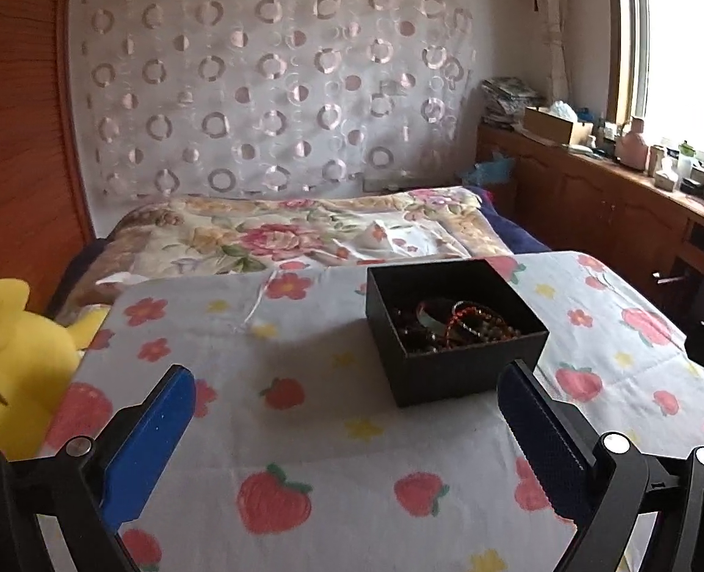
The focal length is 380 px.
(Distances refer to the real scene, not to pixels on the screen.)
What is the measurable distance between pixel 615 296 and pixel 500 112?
194.1cm

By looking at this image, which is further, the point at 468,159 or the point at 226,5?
the point at 468,159

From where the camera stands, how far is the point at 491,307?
0.356 m

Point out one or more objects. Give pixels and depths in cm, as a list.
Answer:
- wooden cabinet (621, 187): 119.7 cm
- strawberry-print cloth (318, 455): 24.5 cm
- floral quilt (298, 230): 121.8 cm
- black open box (455, 334): 32.5 cm

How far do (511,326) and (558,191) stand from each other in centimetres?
158.9

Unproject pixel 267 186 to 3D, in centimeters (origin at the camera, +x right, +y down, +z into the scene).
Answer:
(-48.6, -56.5, 205.9)

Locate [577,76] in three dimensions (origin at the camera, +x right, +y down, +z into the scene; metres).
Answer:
(1.327, -1.194, 1.646)

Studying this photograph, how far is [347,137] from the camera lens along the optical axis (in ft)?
6.620

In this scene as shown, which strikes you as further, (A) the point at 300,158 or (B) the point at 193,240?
(A) the point at 300,158

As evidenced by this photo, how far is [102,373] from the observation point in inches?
11.47

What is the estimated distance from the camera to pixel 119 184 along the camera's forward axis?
1817 millimetres

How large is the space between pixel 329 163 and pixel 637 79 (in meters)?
1.870

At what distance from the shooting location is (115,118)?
1619mm

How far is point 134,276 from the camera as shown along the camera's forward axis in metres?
0.840

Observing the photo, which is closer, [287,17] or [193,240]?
[193,240]

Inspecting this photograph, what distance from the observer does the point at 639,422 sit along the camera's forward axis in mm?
242

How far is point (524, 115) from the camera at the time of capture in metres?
1.709

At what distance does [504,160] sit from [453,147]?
0.414 meters
